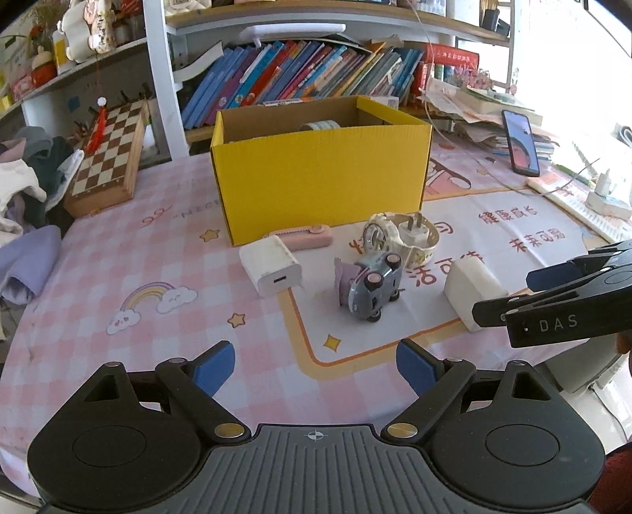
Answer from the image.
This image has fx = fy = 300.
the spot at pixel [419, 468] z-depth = 0.046 m
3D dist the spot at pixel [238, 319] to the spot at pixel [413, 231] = 0.188 m
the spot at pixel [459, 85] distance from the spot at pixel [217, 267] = 0.814 m
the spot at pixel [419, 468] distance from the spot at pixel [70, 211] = 0.612 m
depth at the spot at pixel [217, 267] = 0.296 m
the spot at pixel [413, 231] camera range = 0.285 m
